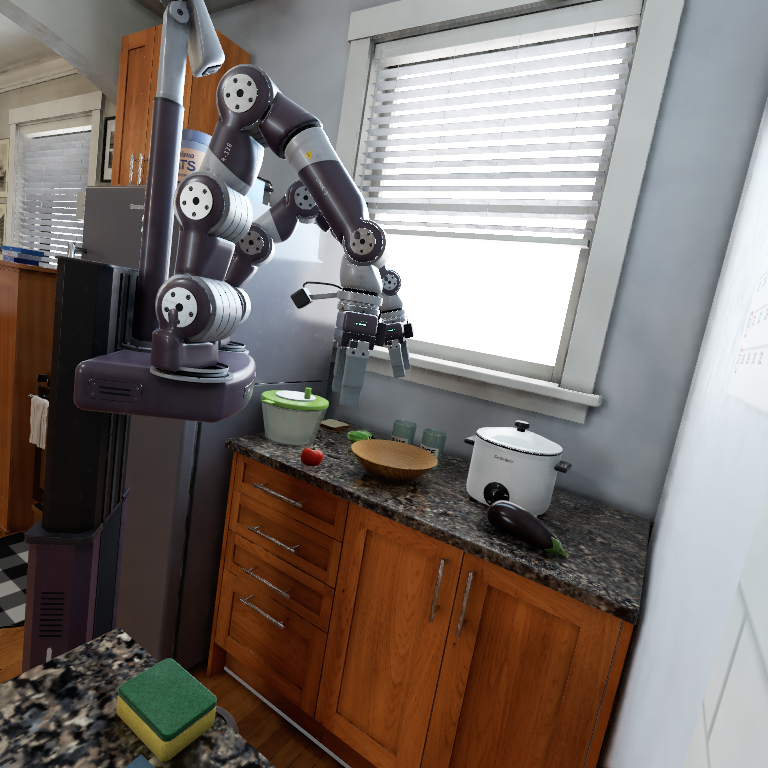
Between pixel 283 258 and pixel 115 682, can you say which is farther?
pixel 283 258

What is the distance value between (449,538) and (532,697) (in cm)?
39.9

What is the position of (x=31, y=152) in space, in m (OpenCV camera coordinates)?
(-2.716, -1.784, 3.550)

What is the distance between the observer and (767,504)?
25.3 centimetres

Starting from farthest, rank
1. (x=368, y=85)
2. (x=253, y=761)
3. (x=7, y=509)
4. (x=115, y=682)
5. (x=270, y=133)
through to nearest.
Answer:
1. (x=7, y=509)
2. (x=368, y=85)
3. (x=270, y=133)
4. (x=115, y=682)
5. (x=253, y=761)

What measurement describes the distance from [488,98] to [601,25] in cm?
39.0

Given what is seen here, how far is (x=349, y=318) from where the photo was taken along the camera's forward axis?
0.66 meters

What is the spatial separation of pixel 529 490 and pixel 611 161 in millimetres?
1040

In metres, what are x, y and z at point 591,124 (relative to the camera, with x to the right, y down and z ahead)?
(0.966, -1.208, 2.144)

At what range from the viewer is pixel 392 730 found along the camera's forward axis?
1268mm

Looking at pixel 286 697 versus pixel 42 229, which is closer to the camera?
pixel 286 697

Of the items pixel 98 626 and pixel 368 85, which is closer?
pixel 98 626

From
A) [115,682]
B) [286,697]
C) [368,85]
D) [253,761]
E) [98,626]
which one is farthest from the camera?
[368,85]

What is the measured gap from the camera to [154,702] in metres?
0.50

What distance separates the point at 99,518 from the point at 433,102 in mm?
1775

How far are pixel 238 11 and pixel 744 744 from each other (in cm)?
301.6

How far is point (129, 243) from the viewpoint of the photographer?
1.53 meters

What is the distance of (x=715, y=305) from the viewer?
1.16 meters

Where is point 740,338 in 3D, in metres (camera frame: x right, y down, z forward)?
(0.423, -0.054, 0.547)

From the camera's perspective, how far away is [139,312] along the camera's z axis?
88.6cm

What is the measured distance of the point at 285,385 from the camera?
5.769 ft

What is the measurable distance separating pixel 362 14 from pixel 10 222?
11.306 feet

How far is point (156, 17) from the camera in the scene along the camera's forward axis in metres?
2.48
